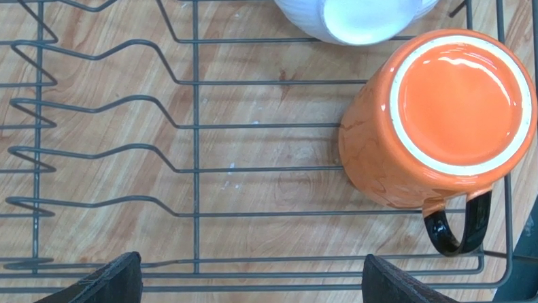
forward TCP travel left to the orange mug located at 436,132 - 86 mm
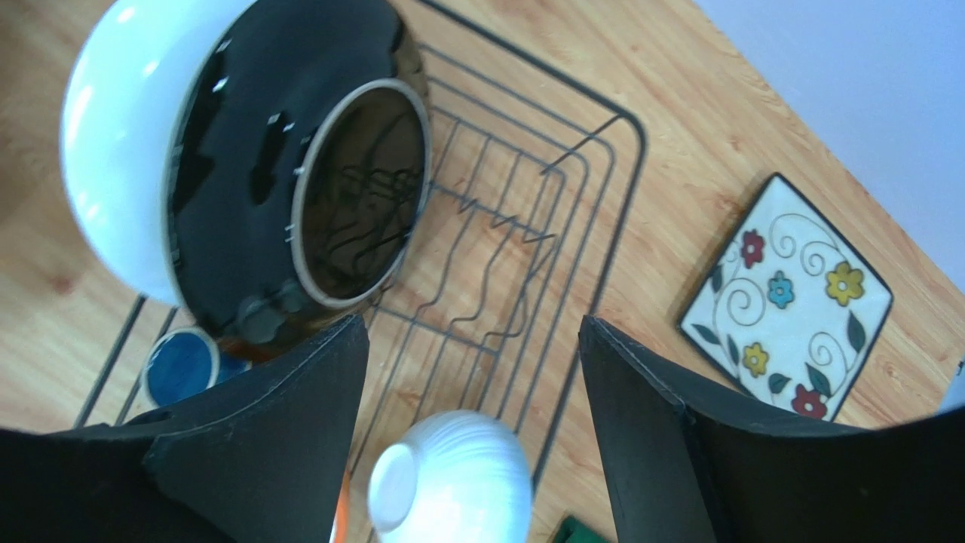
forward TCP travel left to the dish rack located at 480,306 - 164 mm
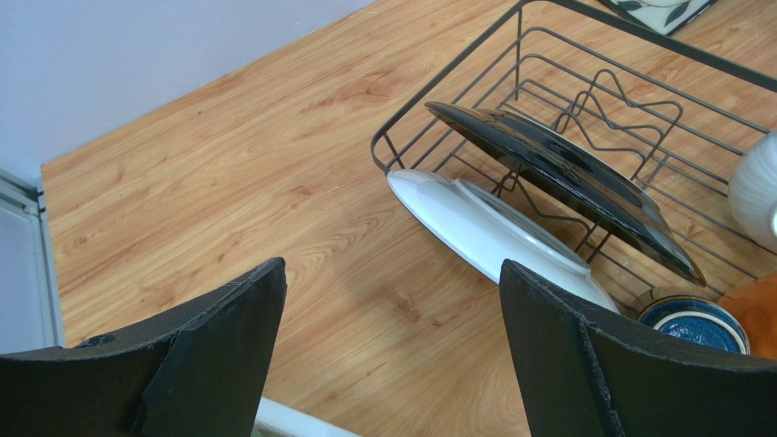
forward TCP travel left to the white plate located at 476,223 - 65 mm
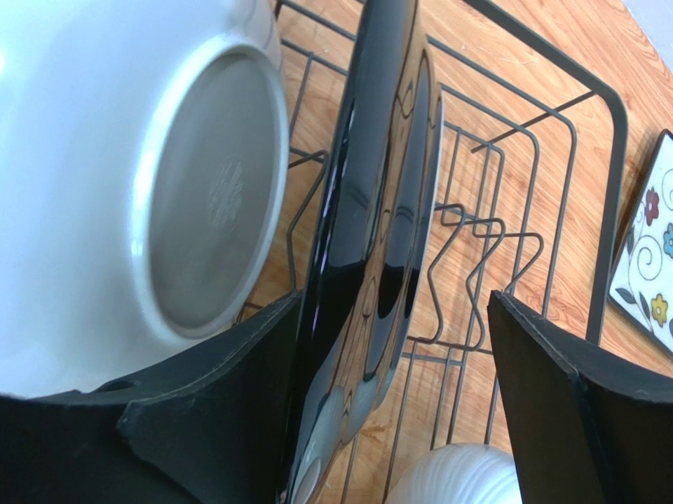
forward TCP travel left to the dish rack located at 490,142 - 218 mm
